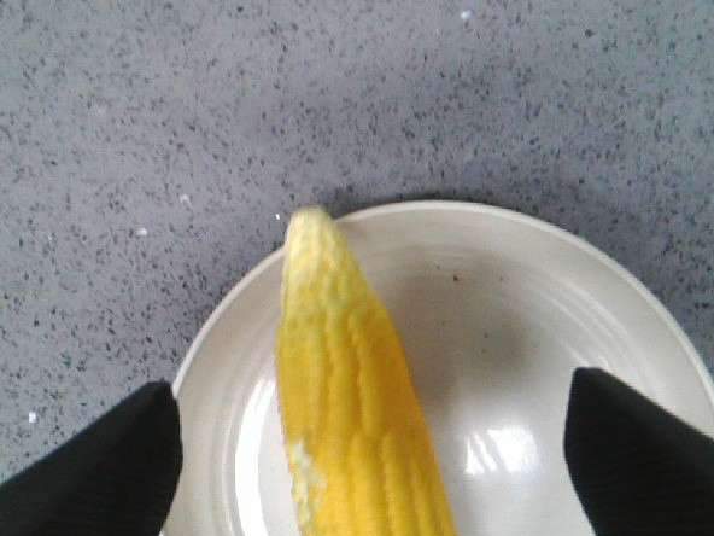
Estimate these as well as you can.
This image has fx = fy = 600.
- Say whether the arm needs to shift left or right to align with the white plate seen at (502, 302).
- right
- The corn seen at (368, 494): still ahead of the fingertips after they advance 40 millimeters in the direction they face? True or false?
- false
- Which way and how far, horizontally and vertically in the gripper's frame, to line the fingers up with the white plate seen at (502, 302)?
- right 51 millimeters; down 23 millimeters
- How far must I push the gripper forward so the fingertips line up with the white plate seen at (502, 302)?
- about 100 millimeters
